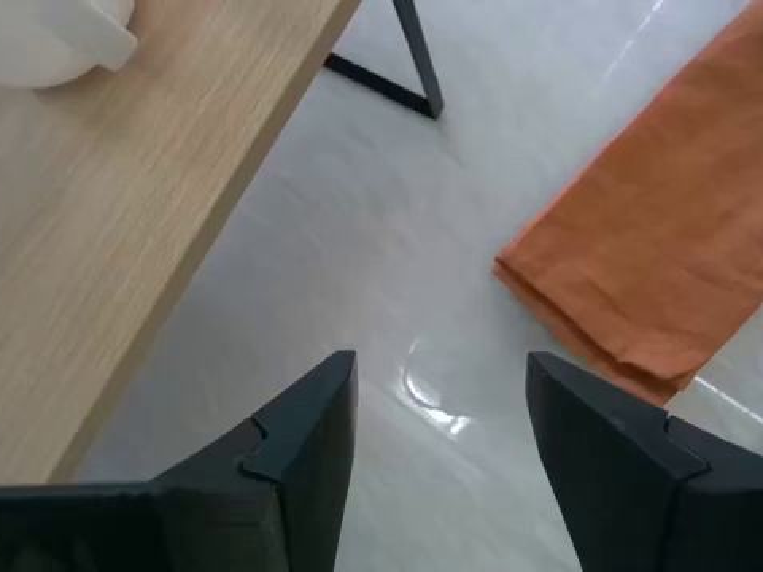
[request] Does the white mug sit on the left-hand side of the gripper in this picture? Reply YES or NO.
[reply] YES
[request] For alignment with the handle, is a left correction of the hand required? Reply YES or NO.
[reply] YES
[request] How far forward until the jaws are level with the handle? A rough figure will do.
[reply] About 3 inches, forward only.
